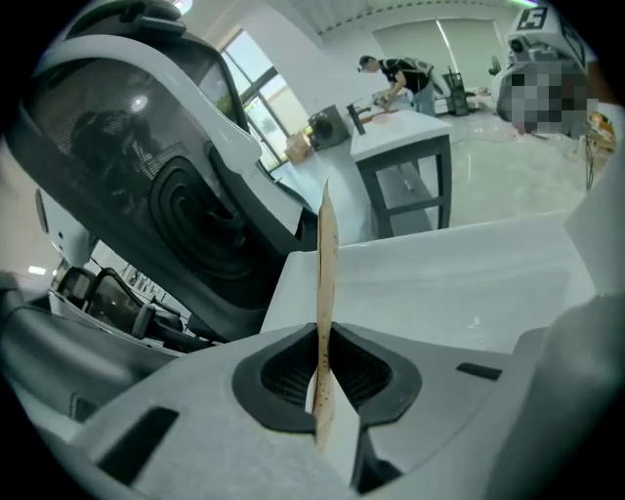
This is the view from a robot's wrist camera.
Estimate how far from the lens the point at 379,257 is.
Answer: About 18.9 cm from the camera.
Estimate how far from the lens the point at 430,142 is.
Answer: About 39.8 cm from the camera.
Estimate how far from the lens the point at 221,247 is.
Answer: About 24.6 cm from the camera.
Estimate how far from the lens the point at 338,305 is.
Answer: About 18.3 cm from the camera.
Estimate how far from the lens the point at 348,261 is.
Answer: About 20.7 cm from the camera.
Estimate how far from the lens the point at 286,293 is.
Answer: About 21.8 cm from the camera.
